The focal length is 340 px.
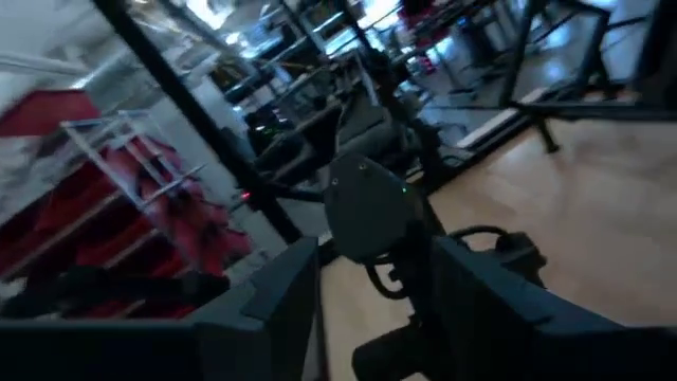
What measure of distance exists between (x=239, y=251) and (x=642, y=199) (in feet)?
9.244

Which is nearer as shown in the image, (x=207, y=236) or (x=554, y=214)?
(x=554, y=214)

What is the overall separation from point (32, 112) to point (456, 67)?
3846 millimetres

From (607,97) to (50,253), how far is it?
8.818ft

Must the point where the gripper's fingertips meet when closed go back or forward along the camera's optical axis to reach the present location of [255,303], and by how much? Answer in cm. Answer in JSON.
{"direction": "back", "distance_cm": 4.5}

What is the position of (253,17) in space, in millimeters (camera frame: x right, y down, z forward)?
(-1072, -2155, 4231)

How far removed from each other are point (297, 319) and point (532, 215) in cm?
55.2

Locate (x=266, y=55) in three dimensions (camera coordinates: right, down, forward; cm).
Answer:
(-93.6, -172.3, 434.5)

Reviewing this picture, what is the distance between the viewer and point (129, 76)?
385.8cm

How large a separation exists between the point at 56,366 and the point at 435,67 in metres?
4.392

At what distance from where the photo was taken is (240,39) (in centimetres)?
422.7

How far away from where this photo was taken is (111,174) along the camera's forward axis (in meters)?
2.027

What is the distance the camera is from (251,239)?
3272 mm

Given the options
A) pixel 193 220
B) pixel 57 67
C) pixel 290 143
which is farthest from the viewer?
pixel 57 67

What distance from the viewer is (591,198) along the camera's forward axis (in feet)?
1.600

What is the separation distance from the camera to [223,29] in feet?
13.621

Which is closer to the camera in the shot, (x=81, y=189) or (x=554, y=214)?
(x=554, y=214)

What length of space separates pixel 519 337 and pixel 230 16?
4.822m

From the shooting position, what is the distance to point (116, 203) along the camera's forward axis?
208.1cm

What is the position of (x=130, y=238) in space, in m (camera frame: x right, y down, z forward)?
(-1.301, 0.294, 2.120)

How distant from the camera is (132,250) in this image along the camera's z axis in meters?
2.127

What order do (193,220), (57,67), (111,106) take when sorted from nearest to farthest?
(193,220), (57,67), (111,106)

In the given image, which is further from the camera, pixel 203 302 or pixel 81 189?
pixel 81 189

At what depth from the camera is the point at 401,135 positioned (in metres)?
0.329

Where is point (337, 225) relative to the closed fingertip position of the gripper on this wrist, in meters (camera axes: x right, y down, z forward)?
(-0.012, 0.006, 0.138)

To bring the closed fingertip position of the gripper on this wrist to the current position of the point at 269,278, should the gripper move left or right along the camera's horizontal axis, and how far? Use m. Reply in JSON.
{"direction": "left", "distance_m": 0.026}

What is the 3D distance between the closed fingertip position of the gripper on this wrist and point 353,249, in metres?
0.131
